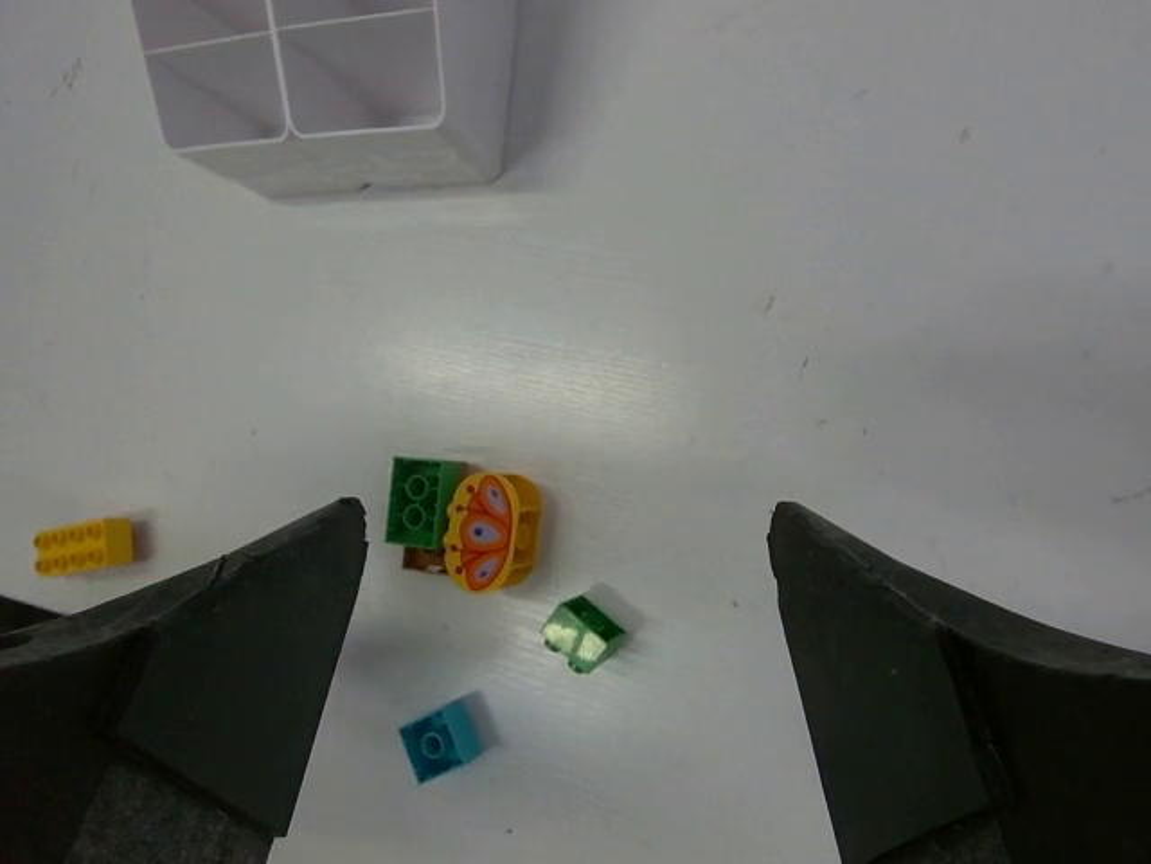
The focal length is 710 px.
- How far back from the lens is the cyan brick, in centimeters? Roughly is fine. Answer in JSON.
- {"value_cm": 38}
- Tell me the width of the cyan brick in the real world. Give it in centimeters. Roughly is fine. Answer in JSON.
- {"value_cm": 4}
